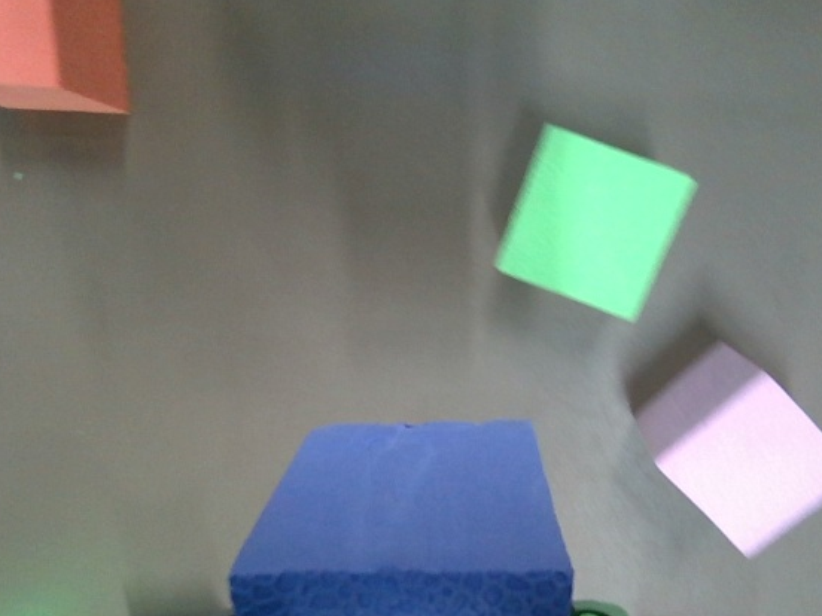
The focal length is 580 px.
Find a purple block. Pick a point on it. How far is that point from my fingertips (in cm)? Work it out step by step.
Where the fingertips would meet: at (425, 566), depth ≈ 16.4 cm
Purple block: at (402, 578), depth ≈ 9.7 cm
Forward = object depth - fingertip depth = 9.7 - 16.4 = -6.7 cm
Right of the fingertips ≈ 0.1 cm
Down from the fingertips ≈ -2.2 cm
Straight-line distance = √(forward² + right² + down²) = √((-6.7)² + 0.1² + (-2.2)²) = 7.1 cm
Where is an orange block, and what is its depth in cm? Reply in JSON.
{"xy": [54, 49], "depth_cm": 24.1}
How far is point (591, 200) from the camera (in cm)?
22.8
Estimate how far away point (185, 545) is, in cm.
35.7
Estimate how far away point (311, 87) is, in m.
0.286
